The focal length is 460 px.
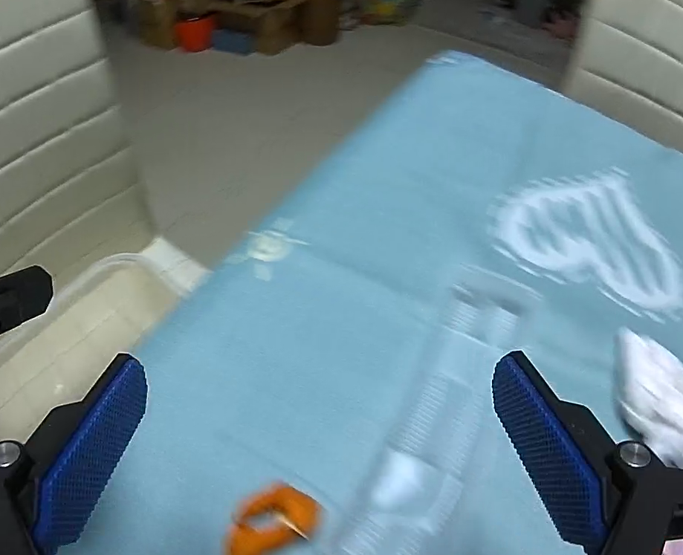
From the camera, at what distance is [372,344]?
9.76 inches

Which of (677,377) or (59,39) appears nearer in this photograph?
(677,377)

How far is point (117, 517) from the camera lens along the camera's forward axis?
0.180 meters

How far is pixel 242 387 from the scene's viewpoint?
0.750 feet

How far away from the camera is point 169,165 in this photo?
59.02 inches

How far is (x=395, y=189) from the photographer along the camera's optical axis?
1.058 ft

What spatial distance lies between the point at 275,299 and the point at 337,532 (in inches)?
5.28

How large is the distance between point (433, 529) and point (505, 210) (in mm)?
222

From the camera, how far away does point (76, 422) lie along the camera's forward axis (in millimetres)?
79

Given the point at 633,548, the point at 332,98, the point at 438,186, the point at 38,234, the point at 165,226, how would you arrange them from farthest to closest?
the point at 332,98, the point at 165,226, the point at 38,234, the point at 438,186, the point at 633,548

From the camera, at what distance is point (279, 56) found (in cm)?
199.0

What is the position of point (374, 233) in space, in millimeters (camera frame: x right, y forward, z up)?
(21, 296, 28)

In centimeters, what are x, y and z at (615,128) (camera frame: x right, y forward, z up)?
(29.3, 40.3, 15.0)

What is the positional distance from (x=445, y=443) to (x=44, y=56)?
517 mm

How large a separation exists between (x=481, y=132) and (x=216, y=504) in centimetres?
34.5

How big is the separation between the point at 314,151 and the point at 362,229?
1337 mm

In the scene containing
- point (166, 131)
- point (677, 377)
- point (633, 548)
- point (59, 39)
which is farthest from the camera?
point (166, 131)

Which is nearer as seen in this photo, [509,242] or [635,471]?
[635,471]

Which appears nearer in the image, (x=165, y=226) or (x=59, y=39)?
(x=59, y=39)

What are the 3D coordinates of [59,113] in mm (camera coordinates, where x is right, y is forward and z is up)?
(-324, 429, 184)

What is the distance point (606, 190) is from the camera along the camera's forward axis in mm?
338

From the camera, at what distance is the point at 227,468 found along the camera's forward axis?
202 mm

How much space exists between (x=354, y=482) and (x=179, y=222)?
127.5 cm
